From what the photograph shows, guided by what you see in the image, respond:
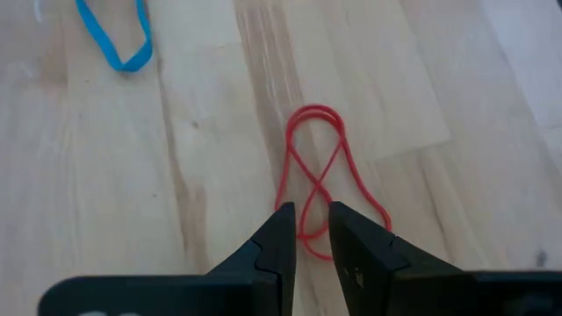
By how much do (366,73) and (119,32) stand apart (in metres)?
0.133

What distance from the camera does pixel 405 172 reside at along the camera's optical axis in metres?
0.135

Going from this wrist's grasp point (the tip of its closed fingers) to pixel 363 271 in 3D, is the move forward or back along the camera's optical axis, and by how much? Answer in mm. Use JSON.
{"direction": "back", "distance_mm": 38}

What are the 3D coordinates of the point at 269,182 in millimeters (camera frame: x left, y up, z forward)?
(7, -10, 134)

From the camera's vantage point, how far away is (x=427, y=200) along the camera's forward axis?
0.434 feet

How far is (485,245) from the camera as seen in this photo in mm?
128

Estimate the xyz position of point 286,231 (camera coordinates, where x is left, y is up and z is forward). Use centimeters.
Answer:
(-0.1, -2.0, 8.0)

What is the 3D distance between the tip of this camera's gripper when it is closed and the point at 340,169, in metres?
0.034

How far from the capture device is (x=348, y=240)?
0.081 m

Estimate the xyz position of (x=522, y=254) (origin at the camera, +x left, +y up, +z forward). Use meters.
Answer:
(-0.108, -0.042, 0.127)

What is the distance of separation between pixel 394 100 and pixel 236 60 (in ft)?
0.275

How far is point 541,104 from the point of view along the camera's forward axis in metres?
0.143

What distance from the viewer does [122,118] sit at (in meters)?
0.141

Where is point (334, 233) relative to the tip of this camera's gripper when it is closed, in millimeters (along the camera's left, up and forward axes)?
(-7, -5, -14)

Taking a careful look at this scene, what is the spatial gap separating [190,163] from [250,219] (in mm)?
40

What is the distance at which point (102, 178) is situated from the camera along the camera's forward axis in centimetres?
13.4

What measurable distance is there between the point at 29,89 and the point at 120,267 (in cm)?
10.3

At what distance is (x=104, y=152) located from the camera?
0.137 metres

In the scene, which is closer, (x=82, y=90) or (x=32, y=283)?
(x=32, y=283)

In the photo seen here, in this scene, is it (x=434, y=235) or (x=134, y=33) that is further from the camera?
(x=134, y=33)

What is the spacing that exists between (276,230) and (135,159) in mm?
92

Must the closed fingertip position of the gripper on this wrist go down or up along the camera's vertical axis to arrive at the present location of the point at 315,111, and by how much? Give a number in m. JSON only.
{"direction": "up", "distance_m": 0.043}

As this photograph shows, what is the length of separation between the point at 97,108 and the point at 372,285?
0.148 meters

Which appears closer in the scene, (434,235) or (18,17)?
(434,235)

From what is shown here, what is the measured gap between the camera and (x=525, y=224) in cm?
13.0
